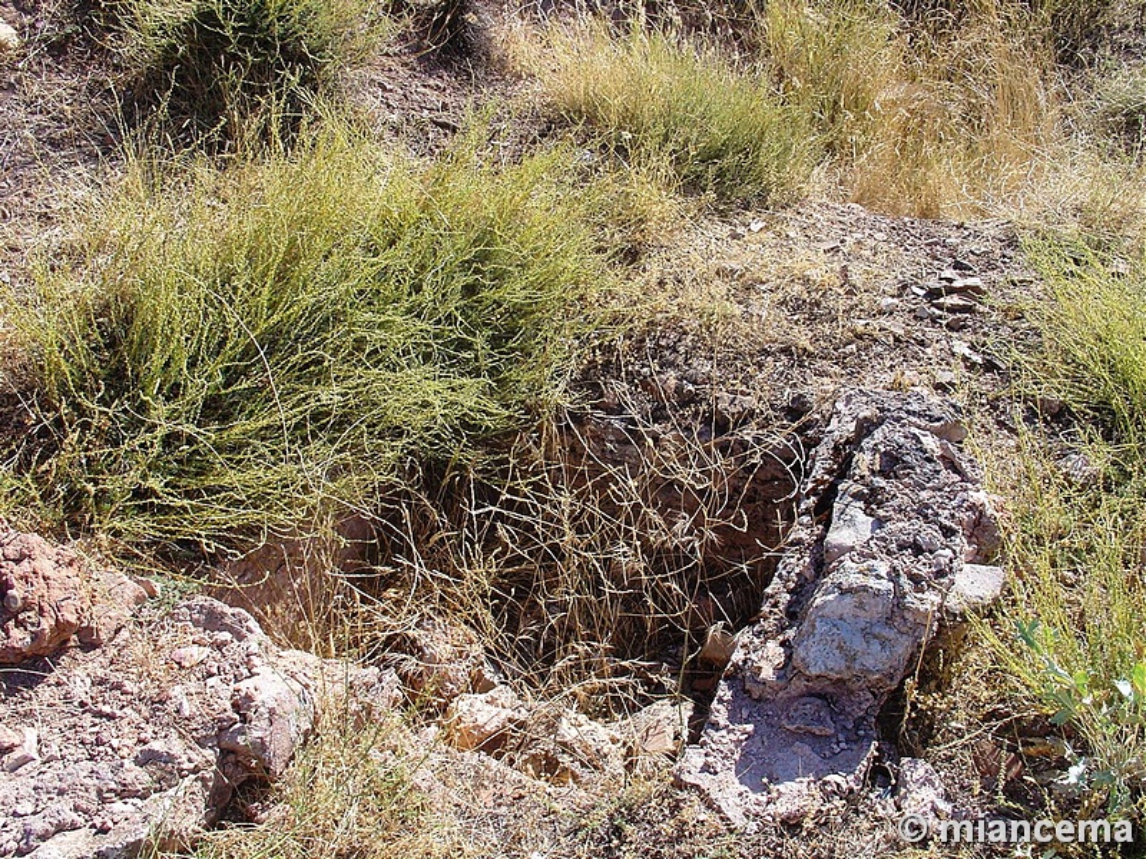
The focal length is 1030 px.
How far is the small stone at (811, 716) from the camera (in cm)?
210.2
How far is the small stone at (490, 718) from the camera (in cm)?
243.2
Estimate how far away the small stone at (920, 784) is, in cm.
198.9
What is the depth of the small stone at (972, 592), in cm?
218.2
